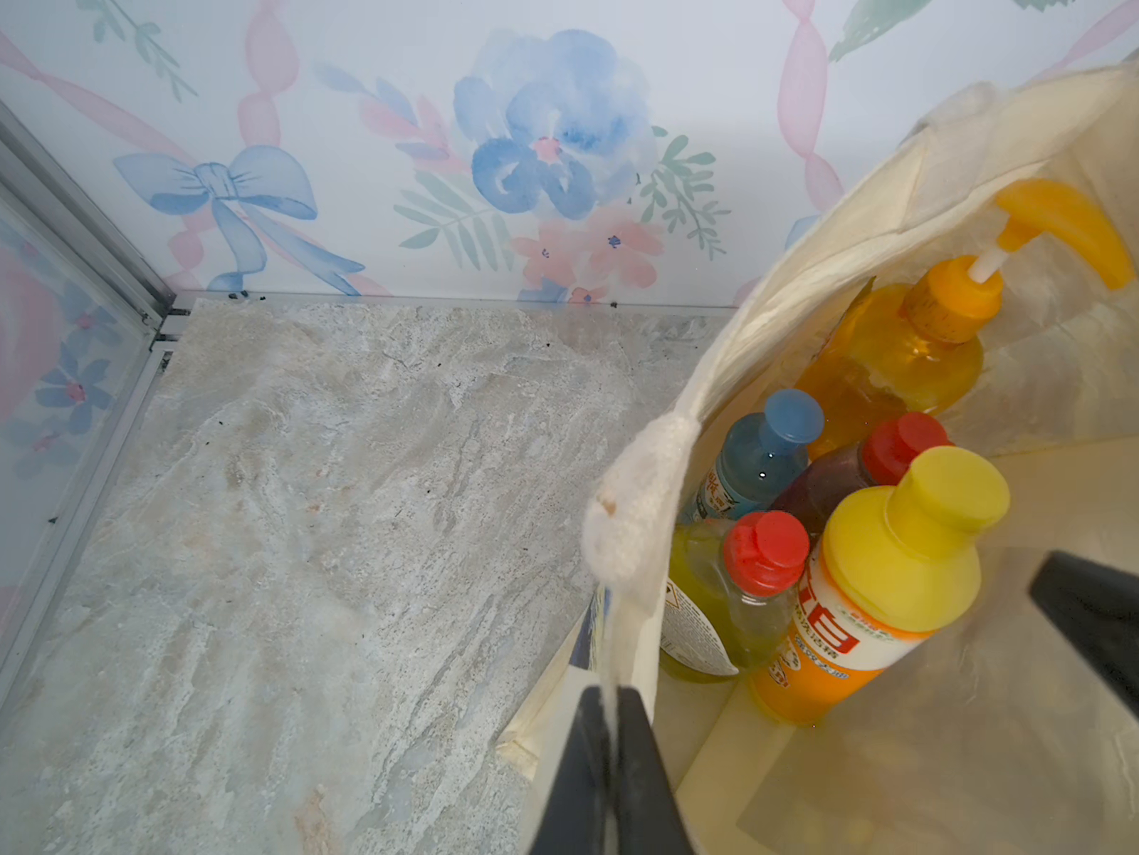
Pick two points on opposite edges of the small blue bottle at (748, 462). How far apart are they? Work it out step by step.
True size ≈ 4.2 cm
Edges: (725, 440), (780, 493)
Apparent size = √((780 − 725)² + (493 − 440)²) = 76 px
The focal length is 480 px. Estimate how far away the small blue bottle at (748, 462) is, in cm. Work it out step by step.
Depth = focal length × true size ÷ apparent size = 480 × 4.2 ÷ 76 = 26.5 cm
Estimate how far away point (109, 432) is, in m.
0.421
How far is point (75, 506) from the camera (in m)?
0.394
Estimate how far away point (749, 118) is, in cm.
37.6
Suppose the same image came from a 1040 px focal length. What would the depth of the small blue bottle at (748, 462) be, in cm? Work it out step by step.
Depth = focal length × true size ÷ apparent size = 1040 × 4.2 ÷ 76 = 57.5 cm
